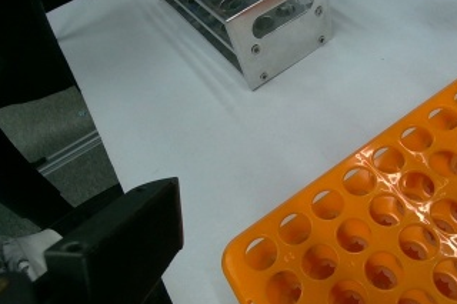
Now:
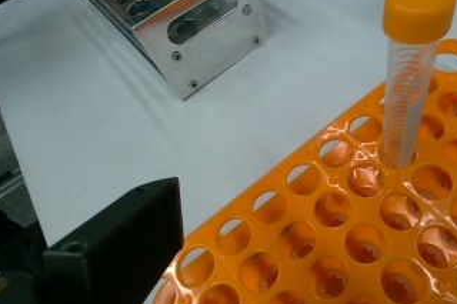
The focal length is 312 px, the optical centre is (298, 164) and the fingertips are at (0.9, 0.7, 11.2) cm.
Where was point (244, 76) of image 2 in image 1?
[309, 71]
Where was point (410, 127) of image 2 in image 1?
out of view
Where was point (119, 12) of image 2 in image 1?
[211, 6]
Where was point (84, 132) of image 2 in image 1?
[160, 114]
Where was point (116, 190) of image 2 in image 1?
[191, 168]
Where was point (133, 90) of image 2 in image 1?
[204, 79]
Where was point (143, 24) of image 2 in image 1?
[236, 18]
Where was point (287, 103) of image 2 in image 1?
[352, 98]
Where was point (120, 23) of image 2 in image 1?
[205, 17]
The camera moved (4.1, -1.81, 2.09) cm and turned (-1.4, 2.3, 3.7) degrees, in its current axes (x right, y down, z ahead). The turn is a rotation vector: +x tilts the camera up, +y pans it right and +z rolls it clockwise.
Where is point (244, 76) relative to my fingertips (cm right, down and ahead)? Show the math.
In image 1: (309, 71)
Lens distortion: small
With the camera's turn undone = (309, 71) rotated by (1.4, -2.3, -3.7) degrees = (290, 63)
Shift in x = 290 - 244 = 46 px
Pixels from centre = 290 - 298 = -8 px
Depth = (focal length × move right - pixels from centre × move ahead) / shift = (312 × 4.1 - (-8) × 2.09) / 46 = (1279.2 - (-16.72)) / 46 = 1295.92 / 46 = 28.2 cm
Right of the camera = (x - centre x) × depth / focal length = (244 - 298) × 28.2 / 312 = -4.9 cm
Down from the camera = (y - centre y) × depth / focal length = (76 - 164) × 28.2 / 312 = -8.0 cm
Offset = (right, down, depth) - fingertips = (-4.9, -8.0, 28.2) - (0.9, 0.7, 11.2) = (-5.8, -8.7, 17.0) cm
Between the fingers? no
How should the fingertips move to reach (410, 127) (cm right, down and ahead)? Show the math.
In image 1: out of view, so can't triangulate
Depth by eye ≈ 13.3 cm
Right of the camera = (x - centre x) × depth / focal length = (410 - 298) × 13.3 / 312 = 4.8 cm
Down from the camera = (y - centre y) × depth / focal length = (127 - 164) × 13.3 / 312 = -1.6 cm
Offset = (right, down, depth) - fingertips = (4.8, -1.6, 13.3) - (0.9, 0.7, 11.2) = (3.9, -2.3, 2.1) cm
Between the fingers? no
